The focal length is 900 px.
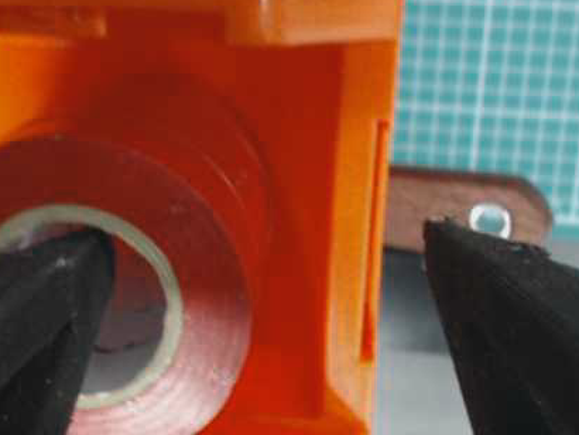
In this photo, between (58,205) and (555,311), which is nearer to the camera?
(555,311)

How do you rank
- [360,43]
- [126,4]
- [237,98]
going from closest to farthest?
[126,4] < [360,43] < [237,98]

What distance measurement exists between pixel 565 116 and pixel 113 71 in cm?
26.5

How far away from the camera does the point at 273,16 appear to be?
0.138m

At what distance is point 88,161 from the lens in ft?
0.464

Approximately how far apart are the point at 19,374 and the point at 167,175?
0.124 feet

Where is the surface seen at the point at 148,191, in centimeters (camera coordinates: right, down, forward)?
(-2.2, -0.4, 14.3)

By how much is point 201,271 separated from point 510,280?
0.050 m

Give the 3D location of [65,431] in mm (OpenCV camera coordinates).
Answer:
(-35, 33, 141)

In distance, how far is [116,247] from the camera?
0.518 feet

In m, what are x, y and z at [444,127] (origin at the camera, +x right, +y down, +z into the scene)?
(0.073, -0.043, 0.427)

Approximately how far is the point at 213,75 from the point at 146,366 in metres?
0.084

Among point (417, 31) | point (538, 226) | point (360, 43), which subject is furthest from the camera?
point (417, 31)

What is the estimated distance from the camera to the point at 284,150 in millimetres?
206

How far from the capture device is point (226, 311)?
14.9cm

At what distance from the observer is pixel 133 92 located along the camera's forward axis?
0.627 ft

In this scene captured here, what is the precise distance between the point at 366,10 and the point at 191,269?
0.055 m

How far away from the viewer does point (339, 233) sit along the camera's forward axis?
0.182 meters

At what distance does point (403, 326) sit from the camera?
0.461m

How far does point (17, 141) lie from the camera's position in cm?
14.1

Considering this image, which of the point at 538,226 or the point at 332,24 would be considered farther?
the point at 538,226

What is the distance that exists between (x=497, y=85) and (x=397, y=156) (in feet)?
0.187

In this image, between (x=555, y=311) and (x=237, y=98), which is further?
(x=237, y=98)
